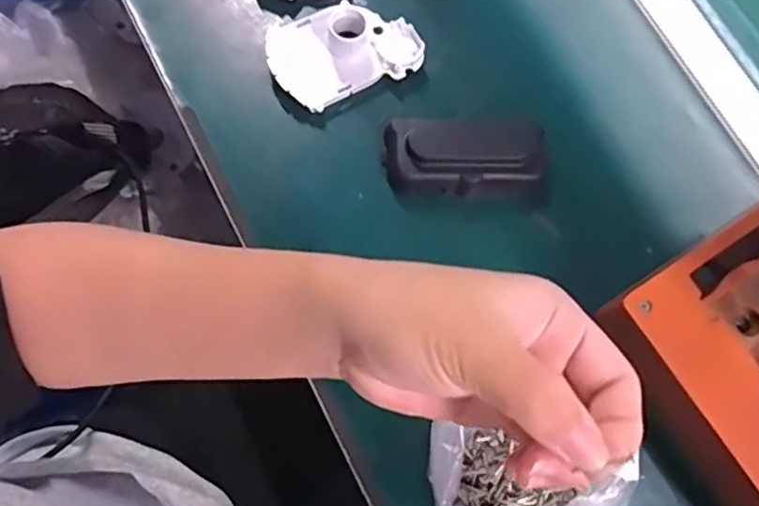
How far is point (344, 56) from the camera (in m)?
0.431
